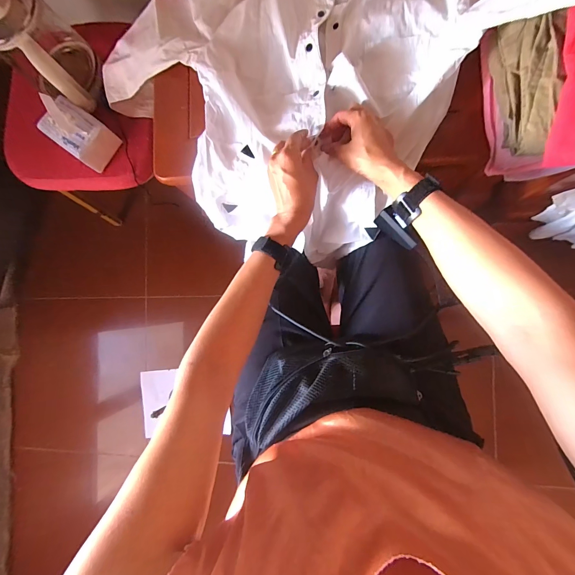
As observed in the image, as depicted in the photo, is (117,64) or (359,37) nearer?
(359,37)

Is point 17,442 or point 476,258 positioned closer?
point 476,258

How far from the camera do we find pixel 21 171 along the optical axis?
2.517ft

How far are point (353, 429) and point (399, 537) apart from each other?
15.5 centimetres

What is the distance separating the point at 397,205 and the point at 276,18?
0.369m

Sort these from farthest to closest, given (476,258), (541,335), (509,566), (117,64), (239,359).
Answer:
(117,64) → (239,359) → (476,258) → (541,335) → (509,566)

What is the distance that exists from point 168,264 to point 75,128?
0.605 m

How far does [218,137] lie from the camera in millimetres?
523

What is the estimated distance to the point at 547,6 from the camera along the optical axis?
351 millimetres

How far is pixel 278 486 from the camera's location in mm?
244

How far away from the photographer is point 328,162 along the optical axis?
19.51 inches

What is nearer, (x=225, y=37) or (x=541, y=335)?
(x=541, y=335)

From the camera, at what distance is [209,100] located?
52.9cm

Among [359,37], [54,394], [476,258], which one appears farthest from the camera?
[54,394]

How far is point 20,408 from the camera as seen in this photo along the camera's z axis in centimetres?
117.6

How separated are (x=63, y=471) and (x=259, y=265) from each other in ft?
4.961

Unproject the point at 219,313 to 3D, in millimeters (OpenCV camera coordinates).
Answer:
(-84, 32, 381)

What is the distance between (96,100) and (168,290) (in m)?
0.662

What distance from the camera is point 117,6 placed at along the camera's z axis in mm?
1001

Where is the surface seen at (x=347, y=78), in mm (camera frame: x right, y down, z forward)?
(89, -310, 474)

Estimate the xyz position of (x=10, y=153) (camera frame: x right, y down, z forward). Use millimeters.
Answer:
(-676, -328, 760)

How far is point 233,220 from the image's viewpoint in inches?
25.05

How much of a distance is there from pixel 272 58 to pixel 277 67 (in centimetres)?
1.7
